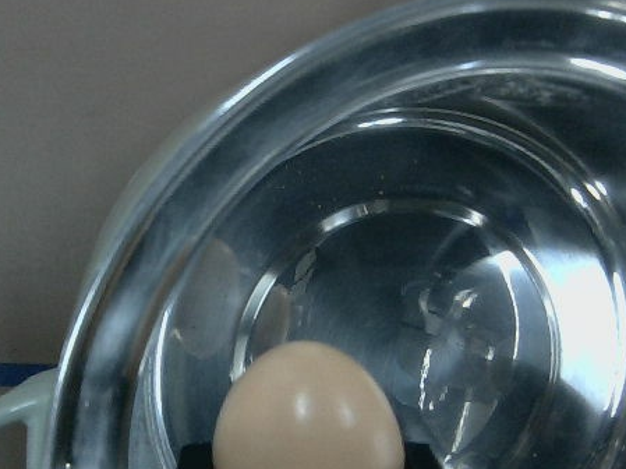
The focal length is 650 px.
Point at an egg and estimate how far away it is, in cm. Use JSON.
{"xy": [308, 441], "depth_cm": 13.0}
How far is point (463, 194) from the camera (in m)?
0.246
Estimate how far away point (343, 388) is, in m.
0.135
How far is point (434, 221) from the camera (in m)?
0.249
